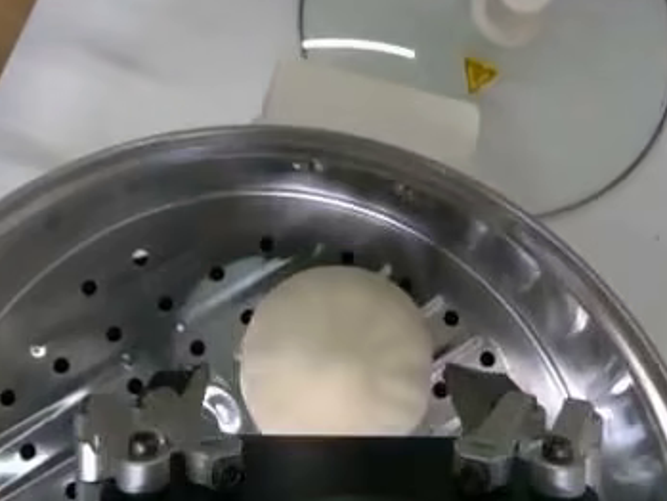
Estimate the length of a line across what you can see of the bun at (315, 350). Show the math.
True span ≈ 7.6 cm
Endpoints: (239, 350), (432, 350)
Span in the image = 432 − 239 = 193 px
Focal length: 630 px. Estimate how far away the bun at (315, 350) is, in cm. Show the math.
Distance from the camera = focal length × true span / span in the image = 630 × 7.6 / 193 = 24.8 cm
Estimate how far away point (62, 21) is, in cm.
45.1
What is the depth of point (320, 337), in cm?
24.2
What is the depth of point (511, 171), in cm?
44.3
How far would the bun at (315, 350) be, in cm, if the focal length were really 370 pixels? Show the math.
Distance from the camera = focal length × true span / span in the image = 370 × 7.6 / 193 = 14.6 cm
